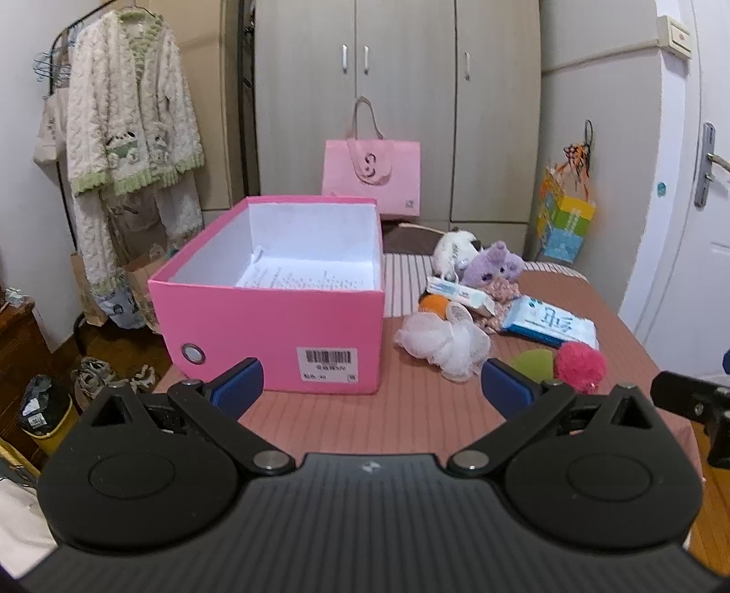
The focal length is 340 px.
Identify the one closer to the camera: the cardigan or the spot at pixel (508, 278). the spot at pixel (508, 278)
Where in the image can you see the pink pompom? (579, 365)
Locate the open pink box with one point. (273, 319)
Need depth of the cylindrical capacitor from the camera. I can't find the cylindrical capacitor in this picture.
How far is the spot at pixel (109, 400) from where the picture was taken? ~2.7 inches
